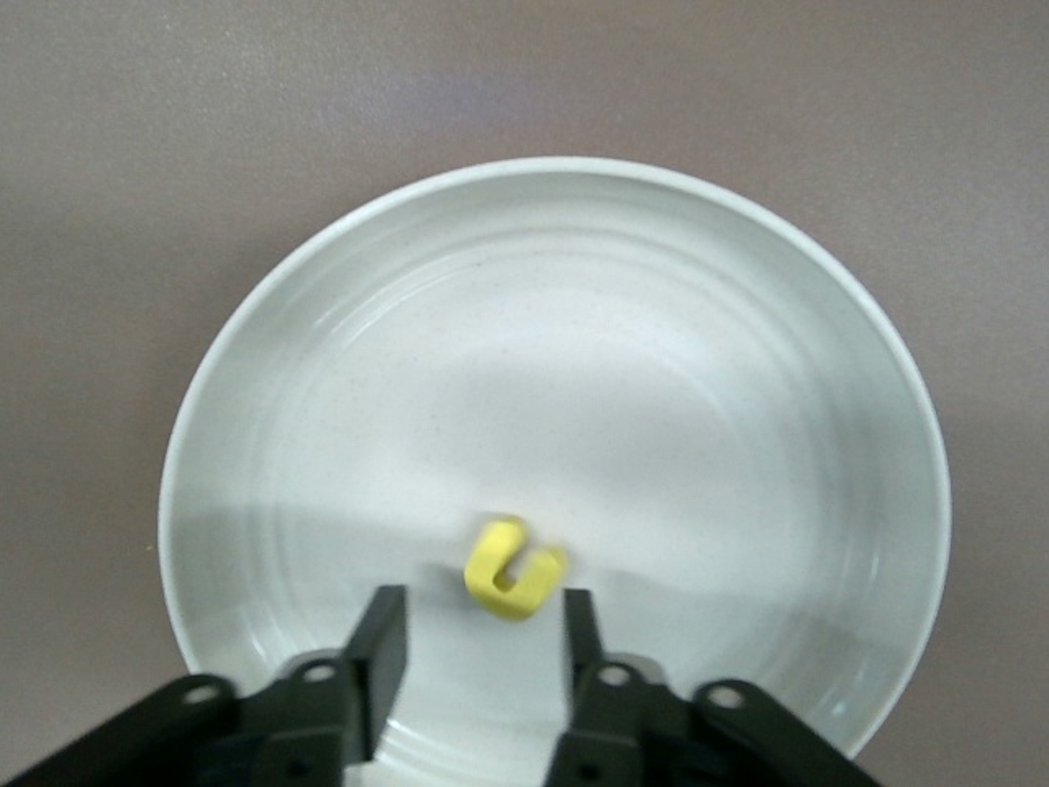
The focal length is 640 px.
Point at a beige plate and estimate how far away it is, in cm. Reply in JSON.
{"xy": [687, 328], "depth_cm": 16.4}
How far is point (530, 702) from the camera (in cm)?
19.0
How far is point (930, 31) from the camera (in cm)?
15.6
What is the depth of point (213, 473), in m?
0.160
